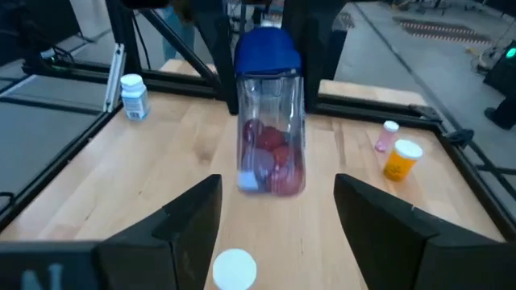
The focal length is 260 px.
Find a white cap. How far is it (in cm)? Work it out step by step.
Pixel: (409, 150)
Endpoints: (394, 145), (422, 154)
Span in the image = √((422 - 394)² + (154 - 145)²) = 29 px
Physical span ≈ 4.7 cm
Distance = focal length × physical span / span in the image = 260 × 4.7 / 29 = 42.1 cm
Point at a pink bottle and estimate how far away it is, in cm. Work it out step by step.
Pixel: (391, 126)
Endpoints: (380, 151), (393, 122)
Span in the image = √((393 - 380)² + (151 - 122)²) = 32 px
Physical span ≈ 6.7 cm
Distance = focal length × physical span / span in the image = 260 × 6.7 / 32 = 54.4 cm
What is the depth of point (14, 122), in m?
1.68
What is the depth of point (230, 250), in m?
0.28
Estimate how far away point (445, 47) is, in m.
3.80
